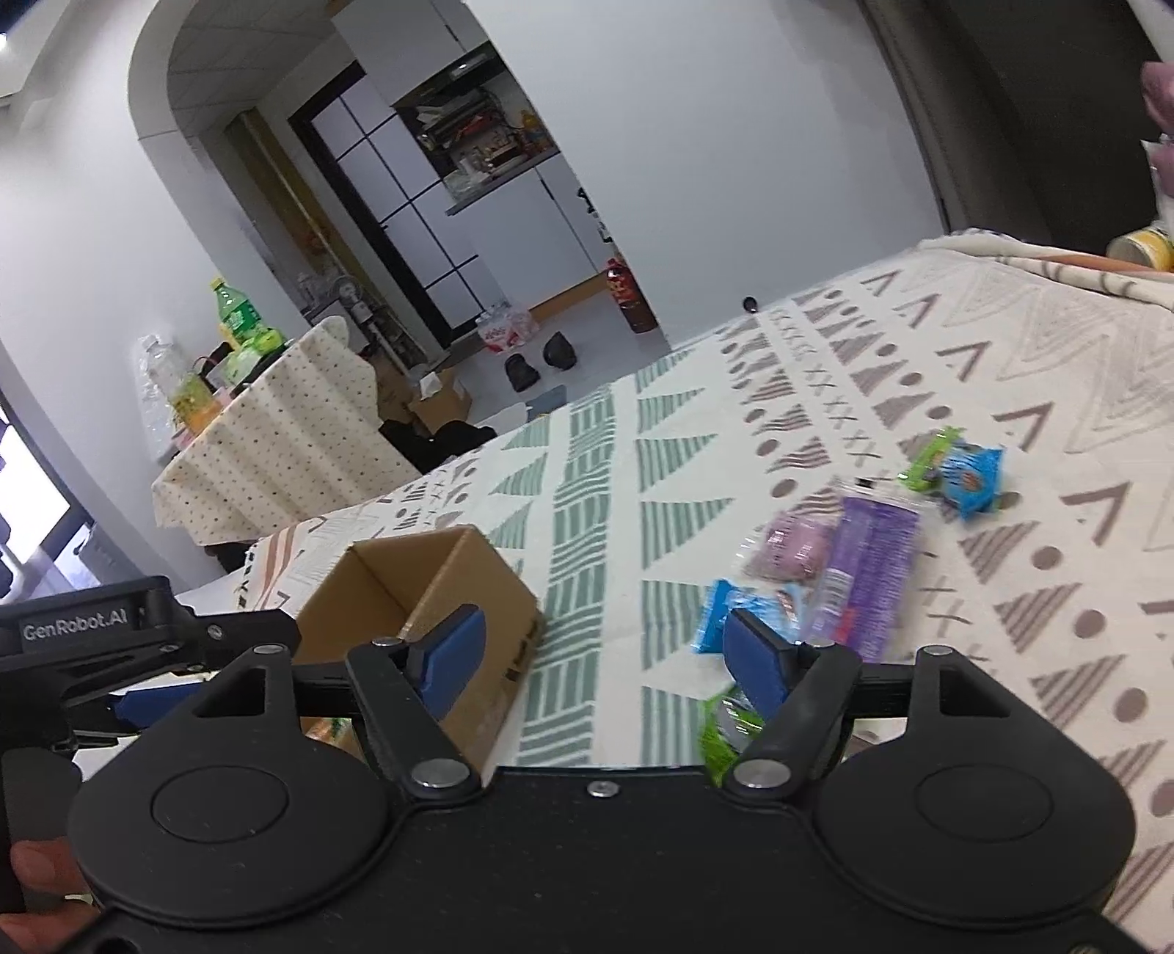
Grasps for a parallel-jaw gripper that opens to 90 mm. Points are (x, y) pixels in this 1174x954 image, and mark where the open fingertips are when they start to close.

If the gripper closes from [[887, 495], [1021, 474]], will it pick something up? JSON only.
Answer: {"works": true}

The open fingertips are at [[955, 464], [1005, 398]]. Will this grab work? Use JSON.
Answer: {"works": false, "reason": "finger_hits_object"}

